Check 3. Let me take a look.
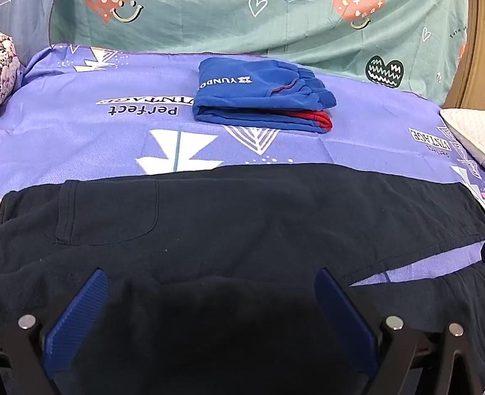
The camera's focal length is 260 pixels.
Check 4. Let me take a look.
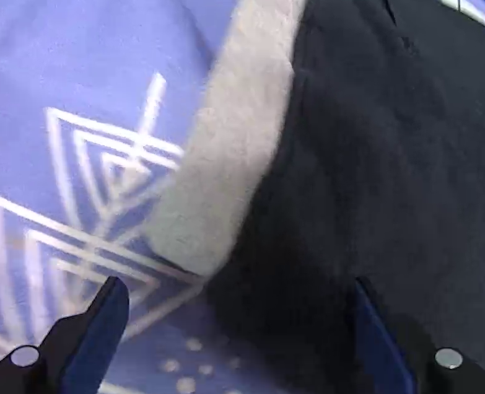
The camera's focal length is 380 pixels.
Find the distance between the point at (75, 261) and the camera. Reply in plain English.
From the viewpoint of this photo, the point at (75, 261) is 0.131 metres away.
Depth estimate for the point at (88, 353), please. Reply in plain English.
Along the camera's viewing axis, the point at (88, 353) is 0.081 metres out.
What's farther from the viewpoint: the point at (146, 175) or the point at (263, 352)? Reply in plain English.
Between the point at (146, 175) and the point at (263, 352), the more distant from the lens is the point at (146, 175).
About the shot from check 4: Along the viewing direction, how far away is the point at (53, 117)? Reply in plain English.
The z-distance from the camera to the point at (53, 117) is 0.153 metres.
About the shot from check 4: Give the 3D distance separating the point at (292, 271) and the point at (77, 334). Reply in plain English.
The vector from the point at (292, 271) to the point at (77, 334) has a length of 0.080 metres.
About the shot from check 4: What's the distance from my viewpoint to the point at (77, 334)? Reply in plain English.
Relative to the camera, the point at (77, 334) sits at a depth of 0.081 metres.
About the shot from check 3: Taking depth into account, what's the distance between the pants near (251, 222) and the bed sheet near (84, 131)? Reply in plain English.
The distance of the pants near (251, 222) from the bed sheet near (84, 131) is about 0.258 metres.
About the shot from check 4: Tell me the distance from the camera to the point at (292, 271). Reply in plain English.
The point at (292, 271) has a depth from the camera of 0.136 metres.
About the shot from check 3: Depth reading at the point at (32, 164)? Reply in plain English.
Seen from the camera, the point at (32, 164) lies at a depth of 0.240 metres.
